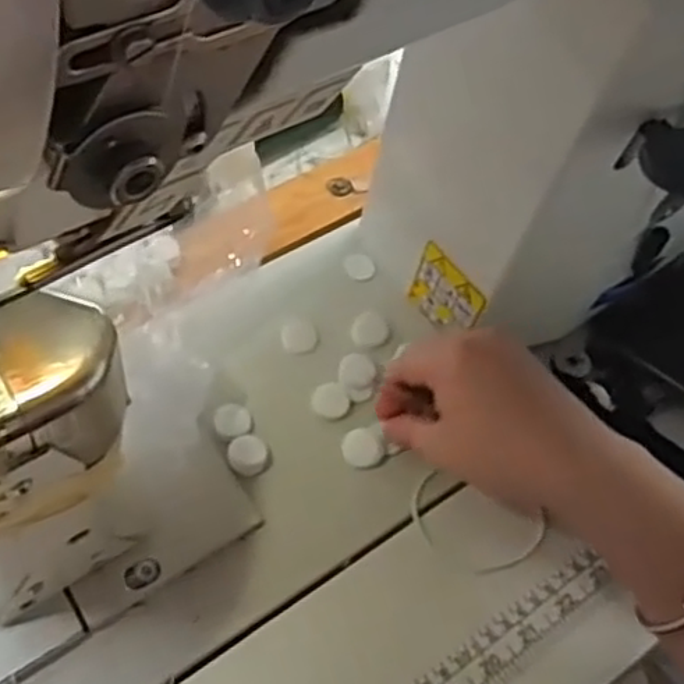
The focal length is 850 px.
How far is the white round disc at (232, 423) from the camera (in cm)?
47.5
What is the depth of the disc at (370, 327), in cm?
51.7
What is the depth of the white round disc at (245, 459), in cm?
46.1
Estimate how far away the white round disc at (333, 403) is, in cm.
48.4
